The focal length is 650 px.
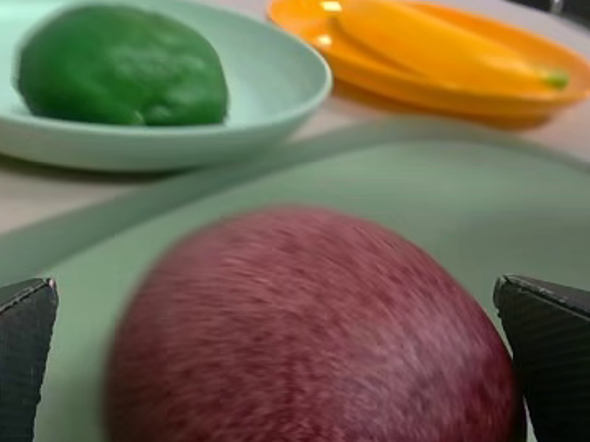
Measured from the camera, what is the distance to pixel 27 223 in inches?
7.38

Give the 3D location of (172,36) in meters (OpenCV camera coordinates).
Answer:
(-0.043, -0.065, 0.228)

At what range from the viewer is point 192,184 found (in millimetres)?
229

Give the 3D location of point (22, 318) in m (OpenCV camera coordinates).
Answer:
(-0.038, 0.014, 0.087)

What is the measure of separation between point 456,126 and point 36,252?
22.4cm

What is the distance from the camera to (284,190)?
0.771 feet

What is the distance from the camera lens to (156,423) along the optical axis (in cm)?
8.6

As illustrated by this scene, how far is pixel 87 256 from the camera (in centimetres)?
17.7

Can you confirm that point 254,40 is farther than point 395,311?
Yes

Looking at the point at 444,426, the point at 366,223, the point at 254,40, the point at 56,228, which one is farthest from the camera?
the point at 254,40

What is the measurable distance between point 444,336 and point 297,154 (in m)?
0.181

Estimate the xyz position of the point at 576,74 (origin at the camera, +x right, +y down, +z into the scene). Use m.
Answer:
(0.158, -0.083, 0.390)

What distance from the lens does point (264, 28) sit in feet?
1.105

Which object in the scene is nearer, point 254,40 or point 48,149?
point 48,149

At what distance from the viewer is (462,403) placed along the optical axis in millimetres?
87

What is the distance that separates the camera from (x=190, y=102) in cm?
22.8

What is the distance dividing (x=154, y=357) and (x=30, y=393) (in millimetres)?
19

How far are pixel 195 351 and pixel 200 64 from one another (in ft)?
0.531

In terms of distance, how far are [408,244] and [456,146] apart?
0.212 metres

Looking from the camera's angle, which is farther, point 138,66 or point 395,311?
point 138,66

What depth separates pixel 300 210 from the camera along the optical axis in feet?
0.362

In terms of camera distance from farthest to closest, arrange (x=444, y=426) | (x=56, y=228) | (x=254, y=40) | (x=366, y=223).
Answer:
1. (x=254, y=40)
2. (x=56, y=228)
3. (x=366, y=223)
4. (x=444, y=426)

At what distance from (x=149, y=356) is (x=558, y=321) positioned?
0.054 meters
